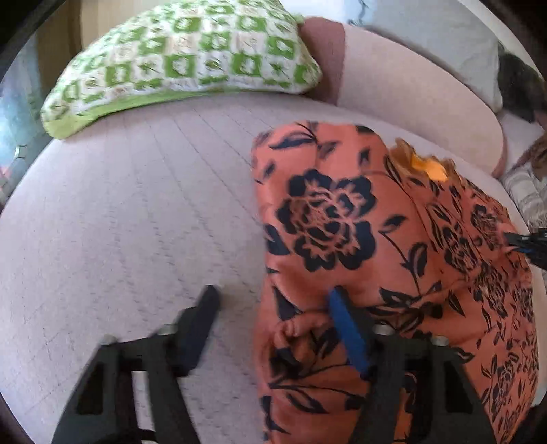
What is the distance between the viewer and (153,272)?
129mm

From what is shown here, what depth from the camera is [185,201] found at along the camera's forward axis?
0.168 m

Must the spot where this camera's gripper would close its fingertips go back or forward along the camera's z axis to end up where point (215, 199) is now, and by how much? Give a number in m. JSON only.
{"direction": "forward", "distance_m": 0.042}

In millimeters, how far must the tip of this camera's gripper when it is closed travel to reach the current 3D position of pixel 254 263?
23

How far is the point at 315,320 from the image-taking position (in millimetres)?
107

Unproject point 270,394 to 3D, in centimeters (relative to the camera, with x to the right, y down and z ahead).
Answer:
(-0.1, 8.6, 8.7)

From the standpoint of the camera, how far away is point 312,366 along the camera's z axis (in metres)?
0.098

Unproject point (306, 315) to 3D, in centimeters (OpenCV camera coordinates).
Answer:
(1.9, 4.5, 10.8)

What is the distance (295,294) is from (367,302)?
4.5 centimetres

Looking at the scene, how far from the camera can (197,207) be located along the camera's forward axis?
0.166 meters

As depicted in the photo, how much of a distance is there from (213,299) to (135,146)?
0.231 metres

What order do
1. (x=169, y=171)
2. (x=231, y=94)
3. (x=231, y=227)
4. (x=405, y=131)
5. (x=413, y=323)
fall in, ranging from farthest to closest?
(x=405, y=131)
(x=231, y=94)
(x=169, y=171)
(x=231, y=227)
(x=413, y=323)

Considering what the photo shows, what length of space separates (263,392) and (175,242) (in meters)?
0.119

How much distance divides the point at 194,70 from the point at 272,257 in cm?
29.6

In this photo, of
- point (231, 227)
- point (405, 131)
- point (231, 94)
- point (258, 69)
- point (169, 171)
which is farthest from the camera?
point (405, 131)

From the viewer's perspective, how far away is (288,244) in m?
0.132

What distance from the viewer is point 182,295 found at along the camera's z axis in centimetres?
12.4

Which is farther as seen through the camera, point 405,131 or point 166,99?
point 405,131

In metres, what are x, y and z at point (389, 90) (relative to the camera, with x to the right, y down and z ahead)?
(0.268, -0.328, 0.341)

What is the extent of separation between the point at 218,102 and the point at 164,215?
23.6 cm

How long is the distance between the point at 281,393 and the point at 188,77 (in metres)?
0.371

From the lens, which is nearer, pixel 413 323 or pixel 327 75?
pixel 413 323

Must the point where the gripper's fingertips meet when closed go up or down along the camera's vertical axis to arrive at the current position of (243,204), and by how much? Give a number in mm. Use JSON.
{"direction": "up", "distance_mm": 59}

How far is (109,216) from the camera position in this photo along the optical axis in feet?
0.488

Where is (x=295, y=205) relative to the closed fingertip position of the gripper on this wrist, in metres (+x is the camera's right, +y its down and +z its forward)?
(0.017, -0.054, 0.017)

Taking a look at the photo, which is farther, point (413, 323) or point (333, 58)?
point (333, 58)

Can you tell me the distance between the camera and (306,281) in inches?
4.75
